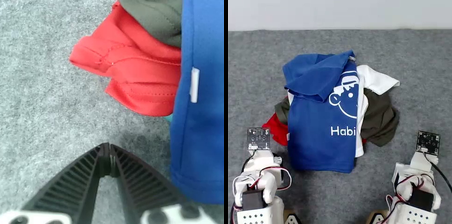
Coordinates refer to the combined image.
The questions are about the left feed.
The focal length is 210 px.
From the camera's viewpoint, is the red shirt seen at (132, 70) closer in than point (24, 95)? yes
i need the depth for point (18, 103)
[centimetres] 17.0 centimetres
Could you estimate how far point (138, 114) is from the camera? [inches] 6.4 inches
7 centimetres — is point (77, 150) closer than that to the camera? no
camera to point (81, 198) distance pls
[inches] 3.5 inches
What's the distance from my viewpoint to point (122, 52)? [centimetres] 13.6 centimetres
